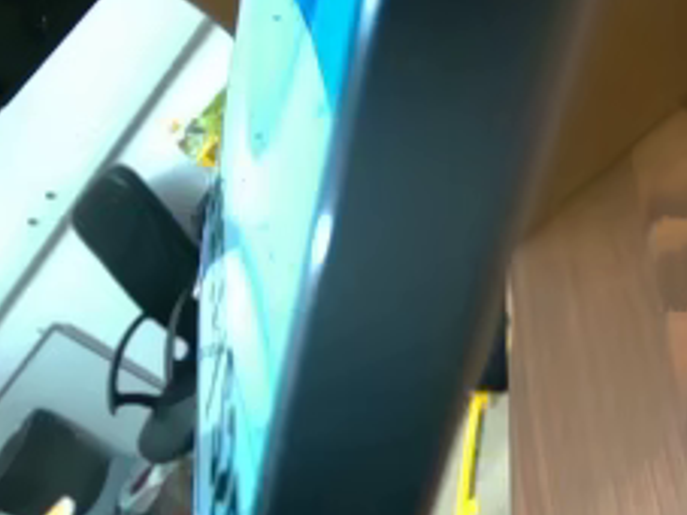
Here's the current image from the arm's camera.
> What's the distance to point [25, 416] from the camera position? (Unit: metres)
about 3.30 m
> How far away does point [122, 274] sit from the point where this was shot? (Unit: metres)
about 2.66 m
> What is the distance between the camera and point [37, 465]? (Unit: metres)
about 3.20 m
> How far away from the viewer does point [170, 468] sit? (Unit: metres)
about 3.08 m
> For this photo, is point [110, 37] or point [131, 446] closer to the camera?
point [110, 37]
